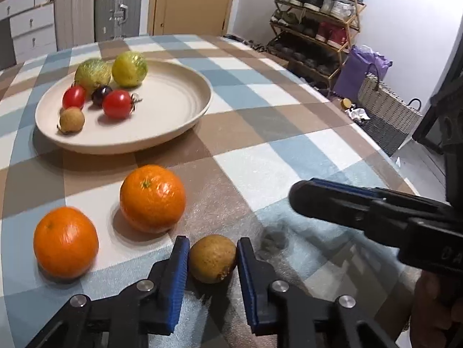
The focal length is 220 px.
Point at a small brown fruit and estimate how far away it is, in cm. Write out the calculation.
Pixel: (211, 258)
Opposite edges: (210, 283), (213, 234)
Size in pixels = sqrt((213 - 210)^2 + (283 - 234)^2) = 49 px
True size ≈ 2.9 cm
Depth = focal length * true size / size in pixels = 220 * 2.9 / 49 = 13.0 cm
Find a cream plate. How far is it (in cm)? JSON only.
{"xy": [175, 94], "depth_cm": 28.6}
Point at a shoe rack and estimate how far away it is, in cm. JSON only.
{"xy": [352, 25], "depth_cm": 110.0}
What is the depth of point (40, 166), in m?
0.176
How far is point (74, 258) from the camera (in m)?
0.104
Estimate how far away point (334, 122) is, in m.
0.335
